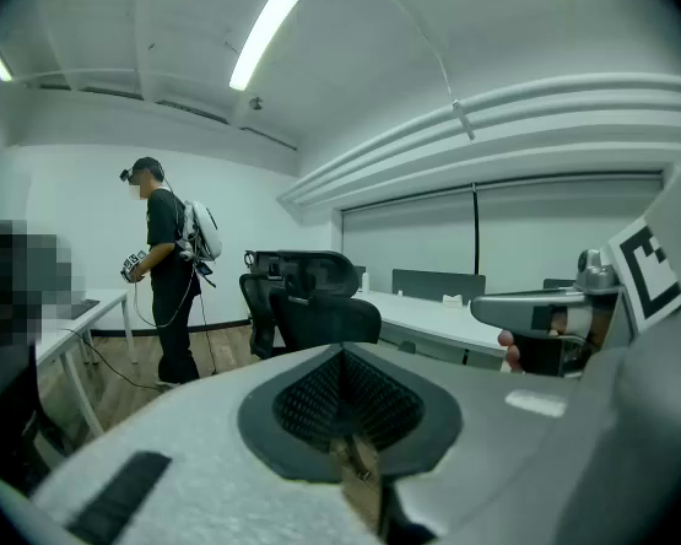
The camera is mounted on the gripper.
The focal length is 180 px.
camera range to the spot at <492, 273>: 4.3 ft.
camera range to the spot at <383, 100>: 5.4 ft.
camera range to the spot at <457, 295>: 4.2 ft.
